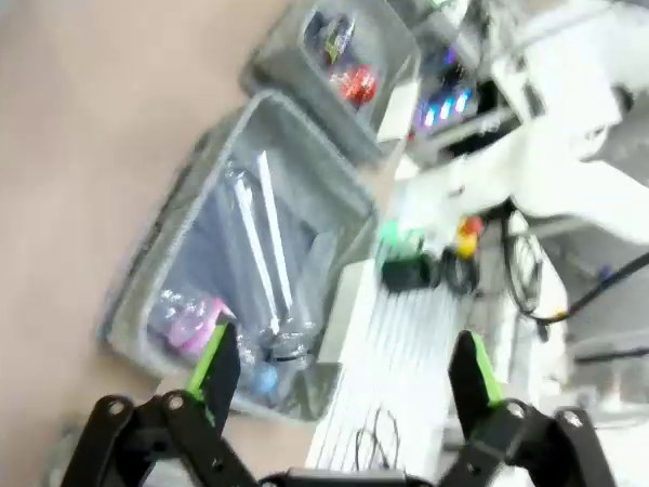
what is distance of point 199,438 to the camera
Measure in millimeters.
Its depth is about 79 millimeters.
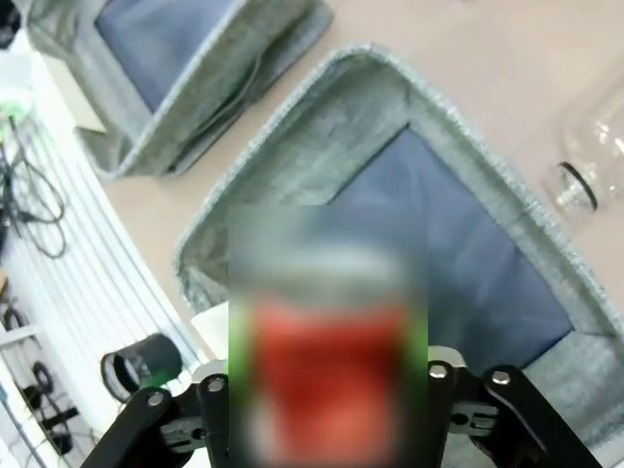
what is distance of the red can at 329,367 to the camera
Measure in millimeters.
Its depth is about 89 millimeters.
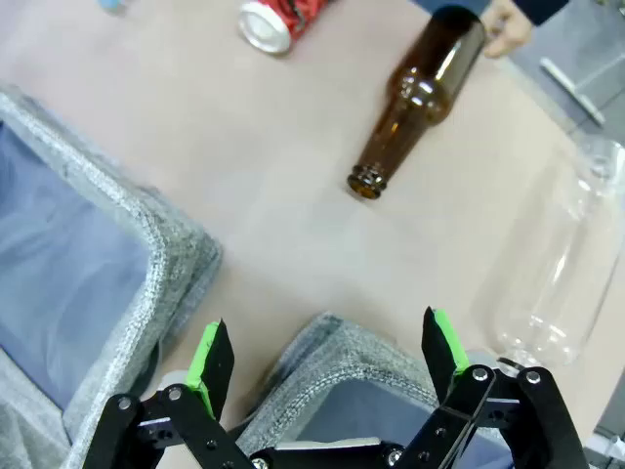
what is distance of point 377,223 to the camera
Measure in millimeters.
Its depth is about 232 millimeters.
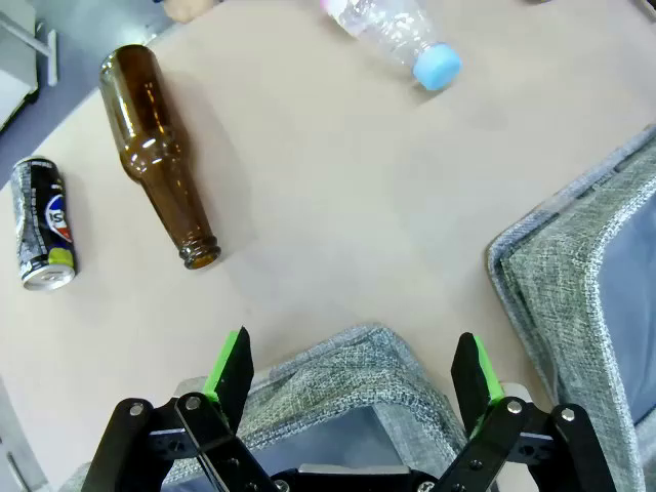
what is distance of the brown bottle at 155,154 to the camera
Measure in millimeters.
Its depth is about 210 millimeters.
